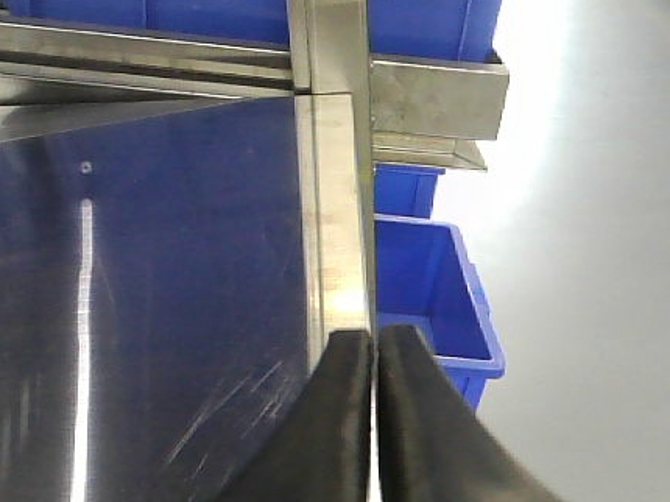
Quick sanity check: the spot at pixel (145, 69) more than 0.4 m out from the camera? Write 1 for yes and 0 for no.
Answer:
1
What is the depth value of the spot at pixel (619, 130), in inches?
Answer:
around 96.8 in
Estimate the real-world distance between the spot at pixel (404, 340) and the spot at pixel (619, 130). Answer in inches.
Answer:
around 100.4 in
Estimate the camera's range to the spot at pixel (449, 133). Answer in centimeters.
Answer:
around 72.5 cm
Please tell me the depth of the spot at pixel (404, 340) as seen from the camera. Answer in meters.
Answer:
around 0.112 m
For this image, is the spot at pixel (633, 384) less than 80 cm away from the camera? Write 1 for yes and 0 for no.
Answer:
0
